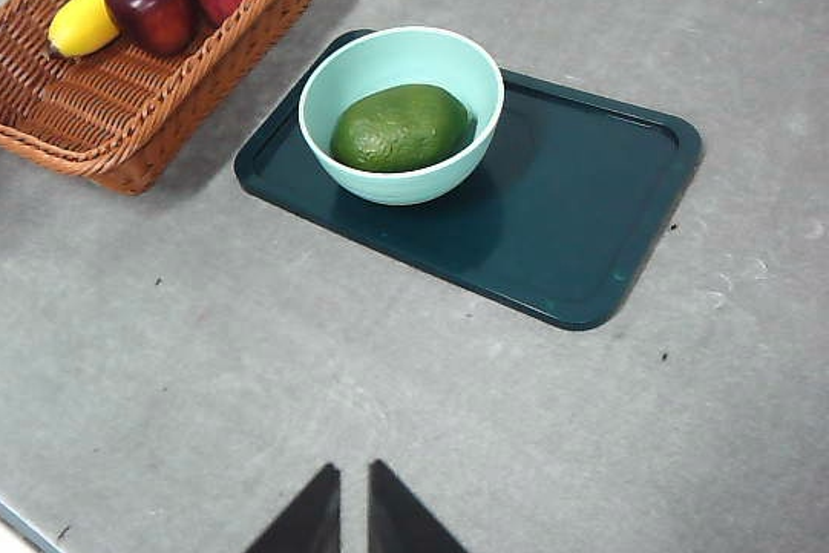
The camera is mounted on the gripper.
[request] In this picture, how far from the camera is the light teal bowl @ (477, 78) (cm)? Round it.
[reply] 41cm
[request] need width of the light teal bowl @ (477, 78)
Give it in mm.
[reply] 117mm
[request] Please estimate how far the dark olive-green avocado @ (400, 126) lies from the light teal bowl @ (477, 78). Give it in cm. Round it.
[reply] 6cm
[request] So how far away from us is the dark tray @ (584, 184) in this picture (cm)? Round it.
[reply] 42cm
